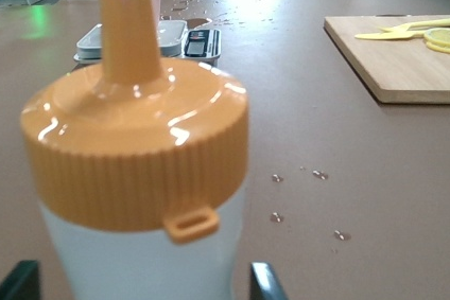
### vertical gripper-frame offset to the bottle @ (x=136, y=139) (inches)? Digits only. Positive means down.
-2.7

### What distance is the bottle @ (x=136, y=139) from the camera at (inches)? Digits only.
2.8

